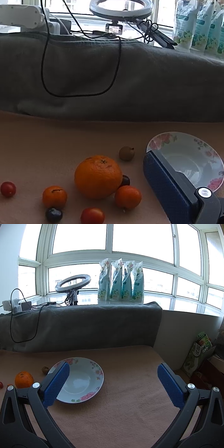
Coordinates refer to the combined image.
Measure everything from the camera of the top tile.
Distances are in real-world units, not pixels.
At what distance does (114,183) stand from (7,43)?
343 mm

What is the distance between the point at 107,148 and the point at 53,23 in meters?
0.290

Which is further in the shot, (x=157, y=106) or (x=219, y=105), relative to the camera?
(x=219, y=105)

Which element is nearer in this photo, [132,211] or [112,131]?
[132,211]

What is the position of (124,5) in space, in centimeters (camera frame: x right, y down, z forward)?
(7.4, -44.6, 74.3)

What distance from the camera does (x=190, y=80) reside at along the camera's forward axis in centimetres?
44.2

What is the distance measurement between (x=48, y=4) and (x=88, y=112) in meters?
0.905

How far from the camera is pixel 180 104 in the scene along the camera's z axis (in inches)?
18.50

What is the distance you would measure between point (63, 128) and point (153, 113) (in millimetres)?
214

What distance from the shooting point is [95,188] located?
0.889 feet

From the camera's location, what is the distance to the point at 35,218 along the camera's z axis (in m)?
0.233

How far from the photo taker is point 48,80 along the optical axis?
38.6cm

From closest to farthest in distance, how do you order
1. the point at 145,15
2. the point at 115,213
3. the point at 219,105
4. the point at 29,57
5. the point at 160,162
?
the point at 160,162, the point at 115,213, the point at 29,57, the point at 219,105, the point at 145,15

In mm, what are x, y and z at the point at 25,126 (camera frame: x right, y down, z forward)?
(-190, 35, 400)

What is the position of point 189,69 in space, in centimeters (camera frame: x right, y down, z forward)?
(18.5, -9.3, 42.7)

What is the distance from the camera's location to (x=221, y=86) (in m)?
0.470

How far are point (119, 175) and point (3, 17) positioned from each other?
0.413 meters

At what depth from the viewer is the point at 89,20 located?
1027 mm

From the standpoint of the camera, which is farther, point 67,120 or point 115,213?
point 67,120

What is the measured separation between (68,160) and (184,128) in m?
0.309

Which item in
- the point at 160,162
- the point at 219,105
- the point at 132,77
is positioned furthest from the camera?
the point at 219,105

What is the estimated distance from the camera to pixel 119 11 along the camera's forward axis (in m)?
0.594

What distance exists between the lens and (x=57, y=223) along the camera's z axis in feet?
0.775
